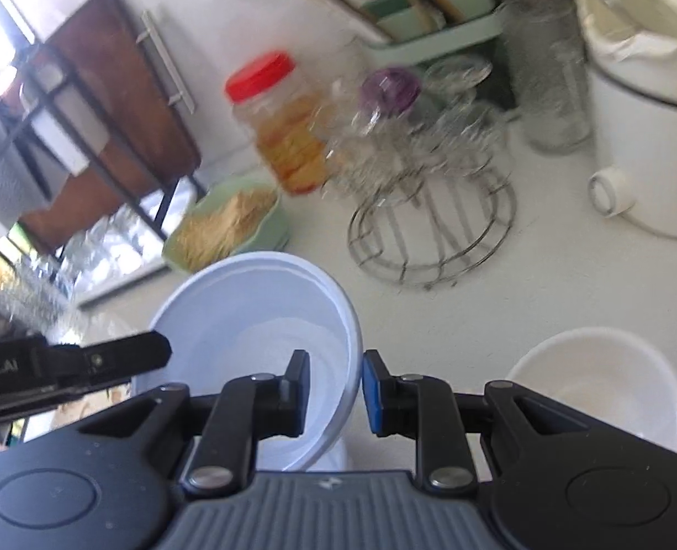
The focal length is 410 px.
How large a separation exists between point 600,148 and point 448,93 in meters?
0.14

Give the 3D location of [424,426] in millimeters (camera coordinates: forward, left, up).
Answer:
(74, -17, -29)

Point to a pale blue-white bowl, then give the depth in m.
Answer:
[254, 340], 0.193 m

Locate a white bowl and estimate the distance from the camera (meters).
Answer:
(602, 390), 0.218 meters

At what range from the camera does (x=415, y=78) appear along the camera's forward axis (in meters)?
0.32

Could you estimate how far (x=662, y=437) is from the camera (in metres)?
0.16

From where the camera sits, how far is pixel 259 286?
18.7 centimetres

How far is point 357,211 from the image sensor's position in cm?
44.3

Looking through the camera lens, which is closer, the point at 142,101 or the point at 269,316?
the point at 269,316

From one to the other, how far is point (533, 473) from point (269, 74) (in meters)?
0.45

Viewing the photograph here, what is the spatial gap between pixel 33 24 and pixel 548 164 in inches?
27.75

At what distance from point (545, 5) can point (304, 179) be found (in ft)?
1.14

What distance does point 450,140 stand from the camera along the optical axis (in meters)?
0.34

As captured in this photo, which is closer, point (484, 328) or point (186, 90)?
point (484, 328)

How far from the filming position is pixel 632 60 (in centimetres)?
18.1

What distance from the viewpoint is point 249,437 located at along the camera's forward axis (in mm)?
69

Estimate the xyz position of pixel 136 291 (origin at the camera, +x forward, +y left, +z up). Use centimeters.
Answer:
(54.4, 29.3, -2.6)

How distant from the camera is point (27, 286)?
46.3 cm

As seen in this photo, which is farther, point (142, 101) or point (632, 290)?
point (142, 101)
